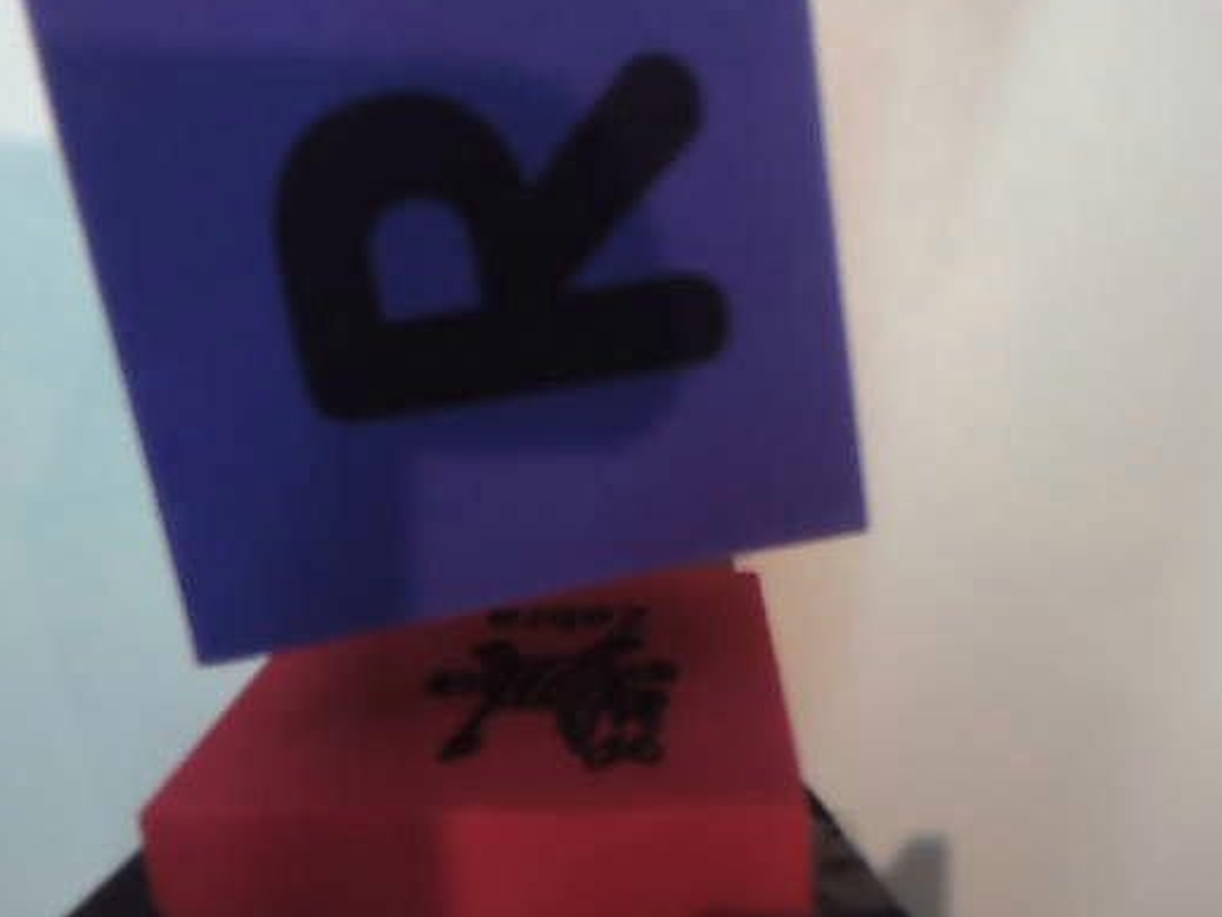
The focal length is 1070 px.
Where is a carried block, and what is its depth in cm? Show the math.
Position in the image: (543, 778)
Edges: (188, 761), (794, 761)
Size in the image = 794 − 188 = 606 px
True size ≈ 4.7 cm
Distance = focal length × true size / size in the image = 1070 × 4.7 / 606 = 8.3 cm
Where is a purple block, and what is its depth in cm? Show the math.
Position in the image: (550, 375)
Edges: (104, 294), (825, 187)
Size in the image = √((825 − 104)² + (294 − 187)²) = 729 px
True size ≈ 4.9 cm
Distance = focal length × true size / size in the image = 1070 × 4.9 / 729 = 7.2 cm
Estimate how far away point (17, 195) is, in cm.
11.8
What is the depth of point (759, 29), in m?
0.072
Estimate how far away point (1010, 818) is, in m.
0.147
